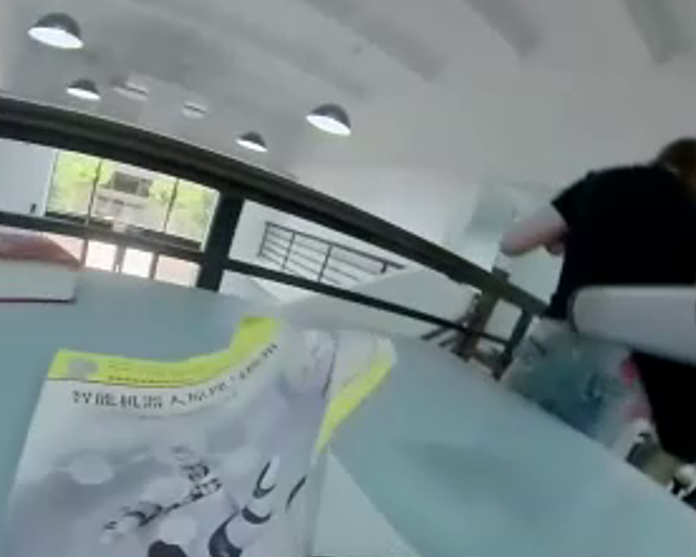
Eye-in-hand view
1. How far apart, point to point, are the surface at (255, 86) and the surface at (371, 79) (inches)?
~69.0 inches.
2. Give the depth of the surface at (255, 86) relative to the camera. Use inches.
~224.7 inches.
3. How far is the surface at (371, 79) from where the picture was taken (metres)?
~5.245 metres.
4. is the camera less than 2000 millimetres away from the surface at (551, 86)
Nope.
